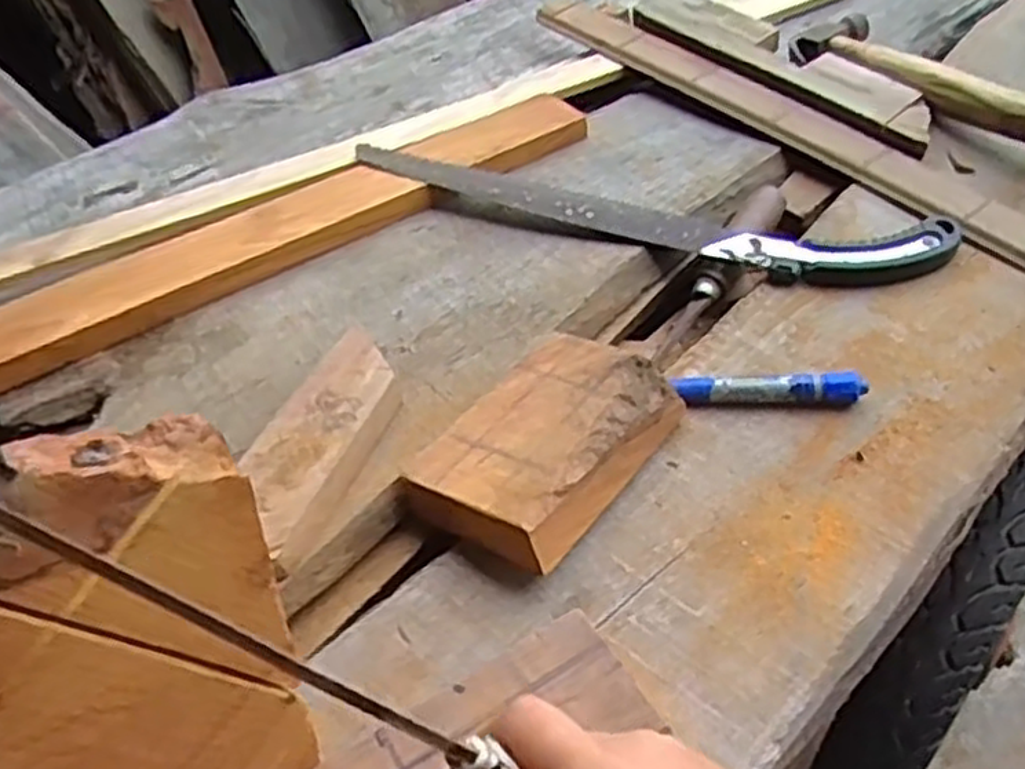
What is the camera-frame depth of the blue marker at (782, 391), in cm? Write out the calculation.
Edges: (674, 388), (869, 388)
Real size across the view ≈ 13.1 cm
Apparent size = 869 - 674 = 195 px
Focal length ≈ 910 px
Distance from the camera = focal length * real size / apparent size = 910 * 13.1 / 195 = 61.1 cm
